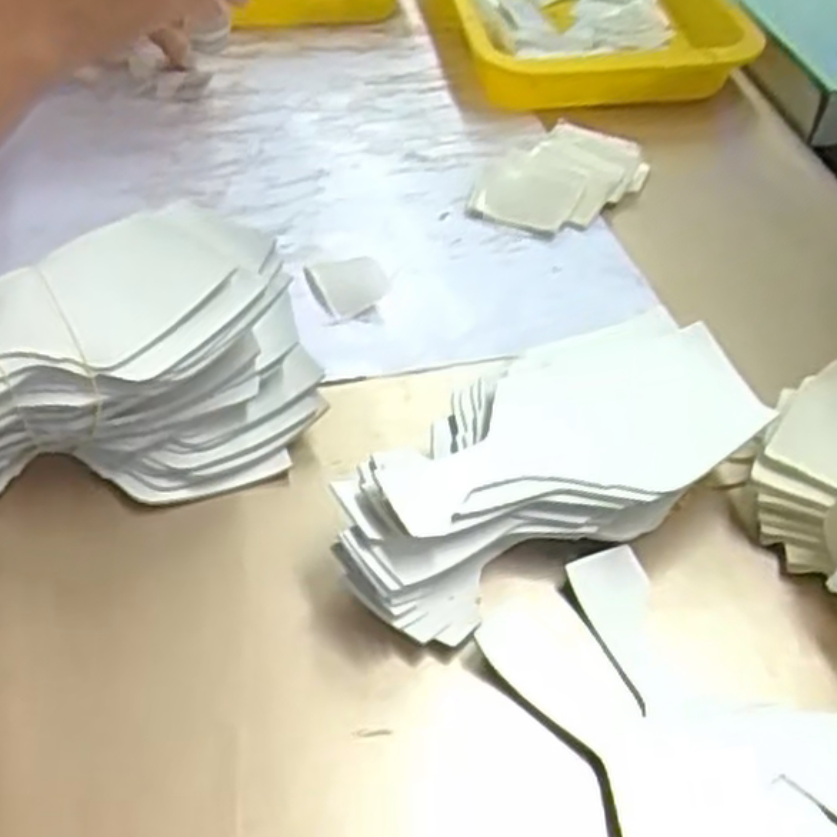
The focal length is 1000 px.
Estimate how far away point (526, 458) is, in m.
0.435
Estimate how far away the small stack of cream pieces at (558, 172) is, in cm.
60.9
